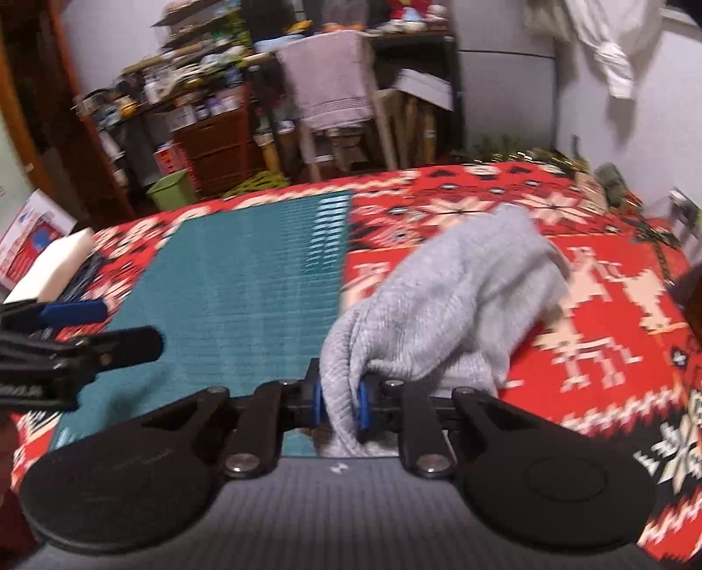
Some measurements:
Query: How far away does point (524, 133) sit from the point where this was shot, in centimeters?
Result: 133.5 centimeters
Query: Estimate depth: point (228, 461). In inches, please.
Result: 2.2 inches
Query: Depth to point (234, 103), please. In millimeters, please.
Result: 1571 millimeters
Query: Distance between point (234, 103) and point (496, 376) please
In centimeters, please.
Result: 191.1 centimeters
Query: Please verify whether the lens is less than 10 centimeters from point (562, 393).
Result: nope
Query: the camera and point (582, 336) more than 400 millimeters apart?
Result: nope
